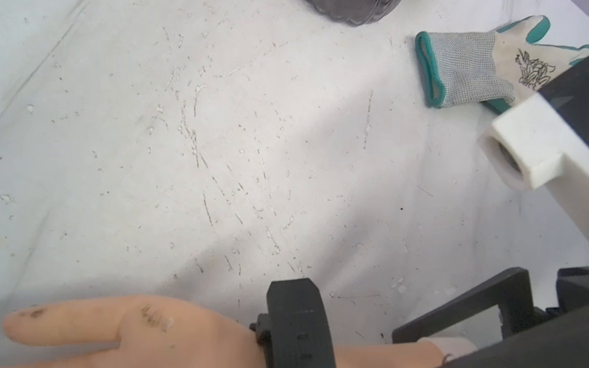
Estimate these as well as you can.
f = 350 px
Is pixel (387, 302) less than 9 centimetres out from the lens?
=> No.
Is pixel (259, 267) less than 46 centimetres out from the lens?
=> Yes.
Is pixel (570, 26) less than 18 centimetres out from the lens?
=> No.
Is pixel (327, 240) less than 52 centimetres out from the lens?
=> Yes.
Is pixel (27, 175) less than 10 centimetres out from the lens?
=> No.
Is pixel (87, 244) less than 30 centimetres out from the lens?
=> Yes.
